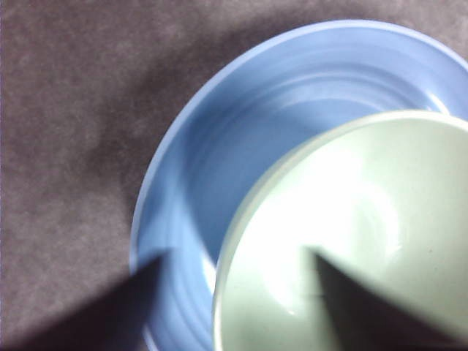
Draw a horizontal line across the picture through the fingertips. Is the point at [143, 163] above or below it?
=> above
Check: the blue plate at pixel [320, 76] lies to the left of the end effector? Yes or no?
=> no
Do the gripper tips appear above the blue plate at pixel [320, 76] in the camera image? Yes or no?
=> no
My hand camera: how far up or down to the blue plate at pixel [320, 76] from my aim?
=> 6.0 cm up
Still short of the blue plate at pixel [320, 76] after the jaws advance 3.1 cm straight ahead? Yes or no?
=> yes
